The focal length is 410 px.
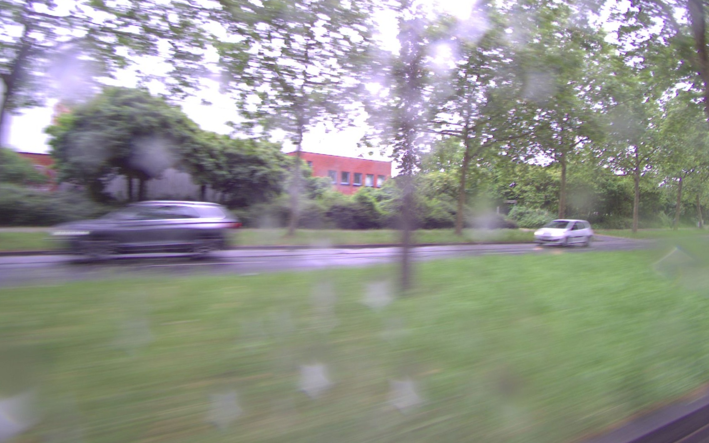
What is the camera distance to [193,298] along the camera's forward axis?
592 cm

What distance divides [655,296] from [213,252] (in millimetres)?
10497

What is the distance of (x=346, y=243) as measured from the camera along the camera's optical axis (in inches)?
695

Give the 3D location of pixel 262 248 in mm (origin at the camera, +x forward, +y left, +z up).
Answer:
(15735, 3504, -973)

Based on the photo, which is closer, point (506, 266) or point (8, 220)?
point (506, 266)

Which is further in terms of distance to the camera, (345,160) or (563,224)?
(345,160)

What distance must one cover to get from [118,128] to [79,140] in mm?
1884

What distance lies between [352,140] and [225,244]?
1178 centimetres

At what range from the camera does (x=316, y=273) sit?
7.89 metres

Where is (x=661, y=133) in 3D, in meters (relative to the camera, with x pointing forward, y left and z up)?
(29.28, -22.25, 6.12)

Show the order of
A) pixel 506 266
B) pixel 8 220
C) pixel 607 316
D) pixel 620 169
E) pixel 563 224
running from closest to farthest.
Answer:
pixel 607 316 → pixel 506 266 → pixel 8 220 → pixel 563 224 → pixel 620 169

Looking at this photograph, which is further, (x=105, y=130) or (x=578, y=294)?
(x=105, y=130)

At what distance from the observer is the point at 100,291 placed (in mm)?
6148

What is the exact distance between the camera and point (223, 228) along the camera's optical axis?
12.2m

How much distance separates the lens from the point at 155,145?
21.3 meters

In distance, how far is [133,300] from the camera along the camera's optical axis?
5.48 metres

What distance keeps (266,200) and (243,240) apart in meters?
15.0

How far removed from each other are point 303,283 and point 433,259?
3878mm

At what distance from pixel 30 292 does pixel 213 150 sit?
63.7ft

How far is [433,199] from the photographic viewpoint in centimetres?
3202

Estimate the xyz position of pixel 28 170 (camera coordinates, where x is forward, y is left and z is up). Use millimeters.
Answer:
(22990, 18004, 2707)

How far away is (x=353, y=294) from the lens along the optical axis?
19.4 ft

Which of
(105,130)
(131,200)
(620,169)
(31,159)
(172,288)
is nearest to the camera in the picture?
(172,288)
